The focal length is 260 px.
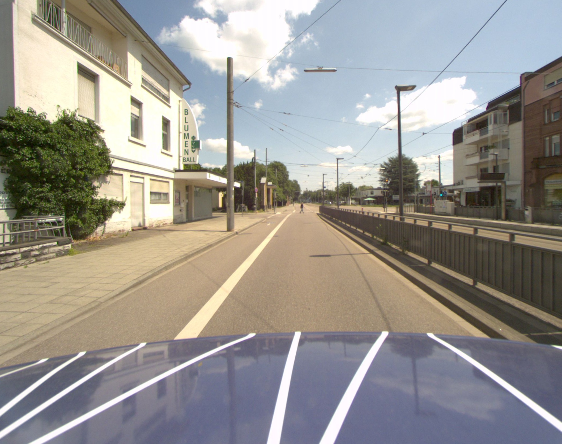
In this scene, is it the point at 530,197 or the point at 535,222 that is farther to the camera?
the point at 530,197

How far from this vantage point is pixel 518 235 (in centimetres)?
1285

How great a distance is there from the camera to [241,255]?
28.1ft

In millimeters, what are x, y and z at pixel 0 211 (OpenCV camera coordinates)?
(-7637, -315, 7613)

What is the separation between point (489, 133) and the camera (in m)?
27.7

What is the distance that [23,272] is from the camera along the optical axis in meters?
6.35

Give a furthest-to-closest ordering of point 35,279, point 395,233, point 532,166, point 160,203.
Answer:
point 532,166 → point 160,203 → point 395,233 → point 35,279

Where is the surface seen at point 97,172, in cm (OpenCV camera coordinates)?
(-707, -194, 1041)

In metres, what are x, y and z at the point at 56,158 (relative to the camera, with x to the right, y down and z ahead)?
(-7.08, -2.06, 8.59)

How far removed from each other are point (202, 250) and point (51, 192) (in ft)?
16.2

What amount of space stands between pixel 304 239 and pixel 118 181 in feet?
29.3

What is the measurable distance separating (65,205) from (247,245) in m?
6.18

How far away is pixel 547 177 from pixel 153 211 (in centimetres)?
3213

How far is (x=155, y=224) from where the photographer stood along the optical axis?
15.3m

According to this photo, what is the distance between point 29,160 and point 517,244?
17.6m

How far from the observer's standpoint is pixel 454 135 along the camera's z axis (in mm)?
36570

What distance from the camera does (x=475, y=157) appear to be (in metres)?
29.9

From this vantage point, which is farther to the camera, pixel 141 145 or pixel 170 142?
pixel 170 142

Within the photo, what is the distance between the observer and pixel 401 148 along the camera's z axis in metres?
6.99

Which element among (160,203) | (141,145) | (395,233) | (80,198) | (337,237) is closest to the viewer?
(395,233)

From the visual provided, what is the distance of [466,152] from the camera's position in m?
31.6

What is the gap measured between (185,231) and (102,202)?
174 inches

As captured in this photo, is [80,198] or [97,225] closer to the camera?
[80,198]
